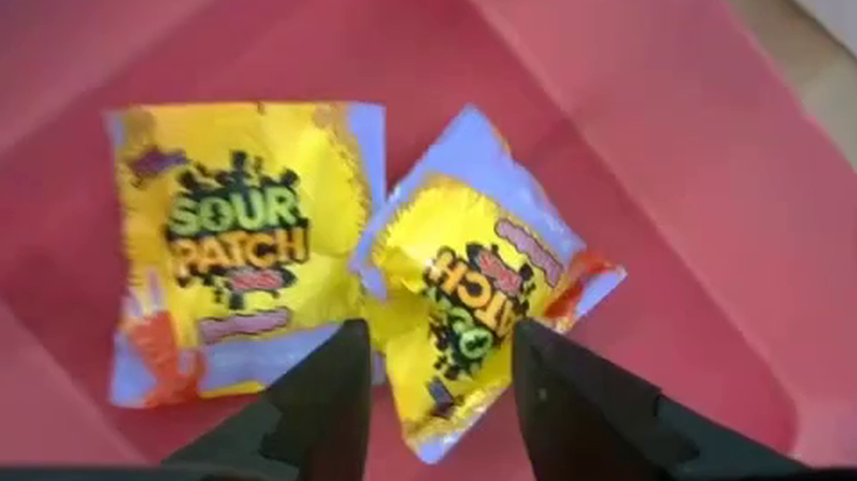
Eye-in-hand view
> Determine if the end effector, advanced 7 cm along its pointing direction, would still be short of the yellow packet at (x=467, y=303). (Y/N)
N
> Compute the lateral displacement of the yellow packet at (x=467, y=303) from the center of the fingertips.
Right by 1.0 cm
